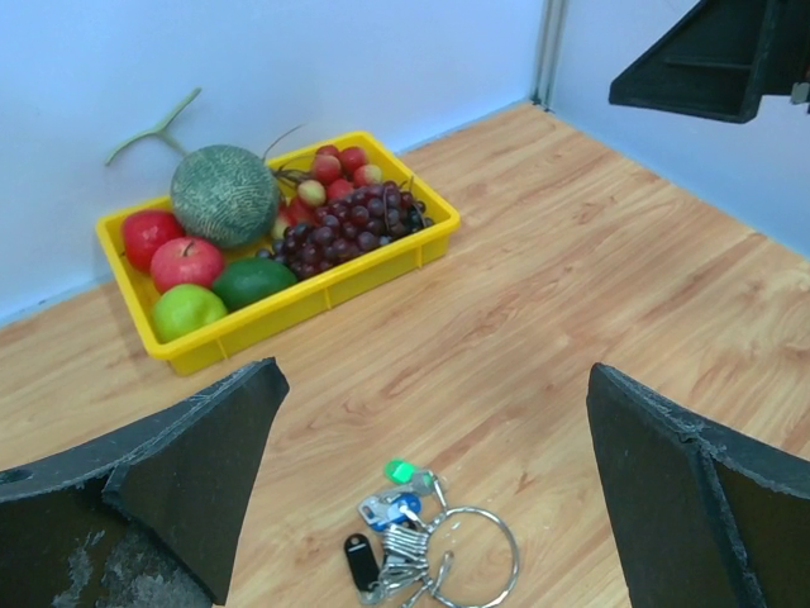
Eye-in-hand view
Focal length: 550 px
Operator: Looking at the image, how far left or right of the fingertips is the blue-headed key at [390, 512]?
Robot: Left: 1.4 inches
